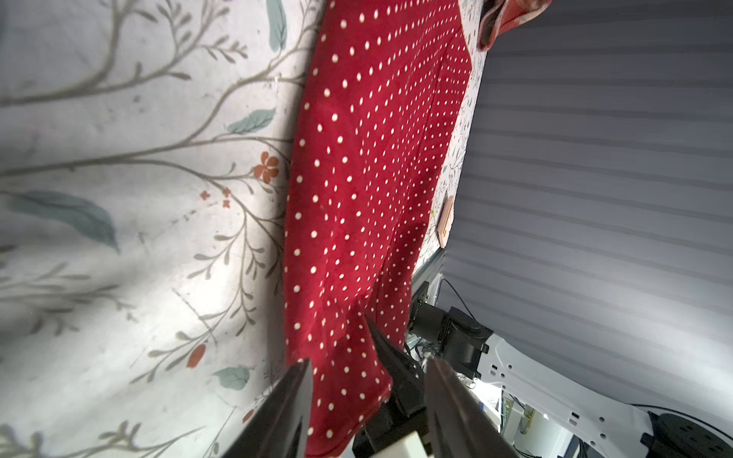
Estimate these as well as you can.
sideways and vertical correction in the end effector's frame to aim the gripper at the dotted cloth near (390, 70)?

right 1.9 centimeters, up 10.0 centimeters

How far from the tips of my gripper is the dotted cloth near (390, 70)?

18.7 centimeters

